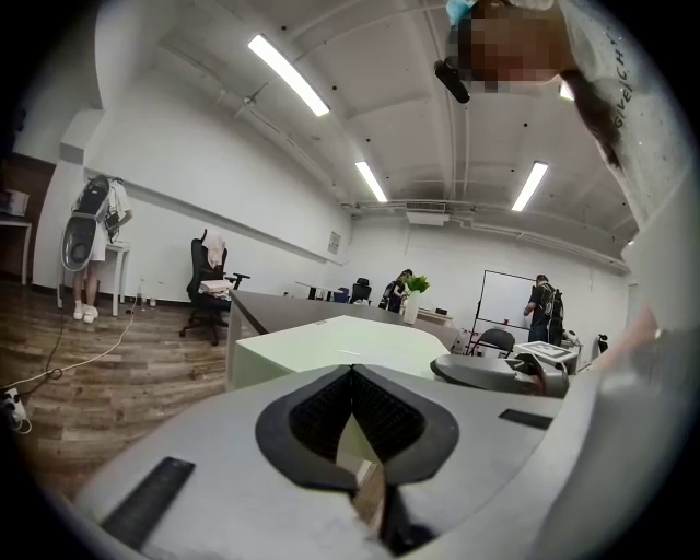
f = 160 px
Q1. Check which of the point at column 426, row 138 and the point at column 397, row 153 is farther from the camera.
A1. the point at column 397, row 153

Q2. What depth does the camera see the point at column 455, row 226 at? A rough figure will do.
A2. 3.8 m

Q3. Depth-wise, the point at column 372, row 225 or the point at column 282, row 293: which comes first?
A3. the point at column 282, row 293

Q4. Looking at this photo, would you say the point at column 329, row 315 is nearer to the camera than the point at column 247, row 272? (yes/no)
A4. yes

